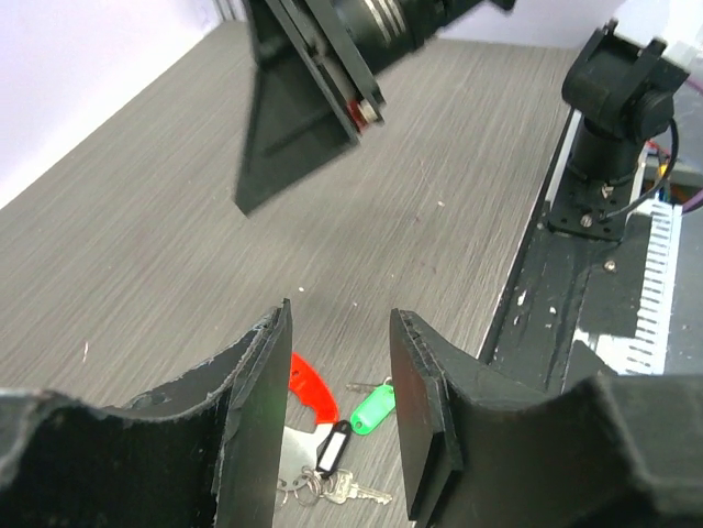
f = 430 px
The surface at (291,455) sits 14 inches from the camera.
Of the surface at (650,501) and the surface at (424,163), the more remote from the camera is the surface at (424,163).
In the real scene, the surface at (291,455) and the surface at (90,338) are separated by 11 inches, point to point.
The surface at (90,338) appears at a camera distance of 18 inches.
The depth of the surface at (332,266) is 18 inches.
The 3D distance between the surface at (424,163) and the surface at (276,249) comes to 8 inches.
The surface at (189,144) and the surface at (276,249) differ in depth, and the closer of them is the surface at (276,249).
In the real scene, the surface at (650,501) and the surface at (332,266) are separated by 17 inches, point to point.
